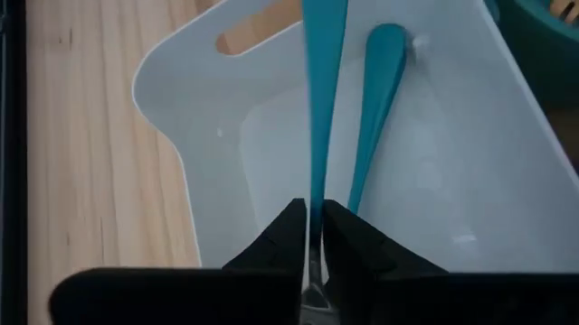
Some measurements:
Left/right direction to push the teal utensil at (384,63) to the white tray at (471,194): right.
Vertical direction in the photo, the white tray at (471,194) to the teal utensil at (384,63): up.
